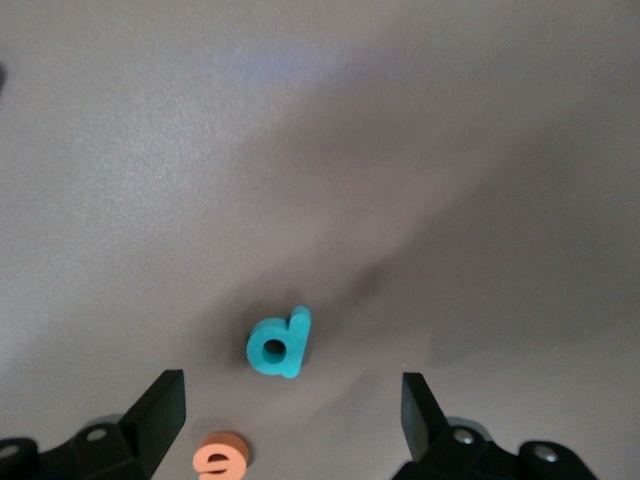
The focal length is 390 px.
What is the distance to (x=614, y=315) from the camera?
0.551 ft

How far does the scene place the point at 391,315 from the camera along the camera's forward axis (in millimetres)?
169

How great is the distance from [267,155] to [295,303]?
0.209 feet

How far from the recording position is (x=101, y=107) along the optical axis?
147mm

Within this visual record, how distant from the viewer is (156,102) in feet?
0.481

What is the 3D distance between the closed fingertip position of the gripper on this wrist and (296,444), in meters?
0.047

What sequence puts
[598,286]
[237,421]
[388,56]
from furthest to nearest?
[237,421], [598,286], [388,56]

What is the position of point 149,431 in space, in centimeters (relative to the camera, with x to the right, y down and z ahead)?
(-5.4, 5.9, 11.9)

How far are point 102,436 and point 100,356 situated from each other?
0.271ft

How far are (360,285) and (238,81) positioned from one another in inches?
3.72

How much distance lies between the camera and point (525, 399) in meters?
0.180

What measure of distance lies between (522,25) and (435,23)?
3.1cm

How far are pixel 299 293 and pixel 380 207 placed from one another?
0.050 metres

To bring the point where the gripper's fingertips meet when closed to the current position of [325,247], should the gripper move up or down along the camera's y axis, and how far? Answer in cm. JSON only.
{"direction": "up", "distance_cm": 5.7}

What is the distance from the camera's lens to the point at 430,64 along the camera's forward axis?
14.2 cm

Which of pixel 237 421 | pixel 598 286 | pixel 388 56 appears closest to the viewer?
pixel 388 56

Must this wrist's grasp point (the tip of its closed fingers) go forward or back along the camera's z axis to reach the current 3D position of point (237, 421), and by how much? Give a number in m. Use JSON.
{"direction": "forward", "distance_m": 0.021}

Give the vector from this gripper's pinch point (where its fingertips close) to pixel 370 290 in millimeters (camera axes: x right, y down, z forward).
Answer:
(31, -39, 2)

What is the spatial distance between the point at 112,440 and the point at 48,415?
0.115 metres

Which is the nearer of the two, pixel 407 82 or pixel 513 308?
pixel 407 82

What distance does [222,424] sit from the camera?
0.186 metres

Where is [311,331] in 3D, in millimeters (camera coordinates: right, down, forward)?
(-5, 40, 172)

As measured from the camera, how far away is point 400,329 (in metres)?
0.171

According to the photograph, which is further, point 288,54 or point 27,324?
point 27,324

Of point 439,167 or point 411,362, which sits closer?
point 439,167

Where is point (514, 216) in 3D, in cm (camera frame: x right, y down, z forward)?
(7.8, -1.0, 15.7)

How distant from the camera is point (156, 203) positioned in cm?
15.7
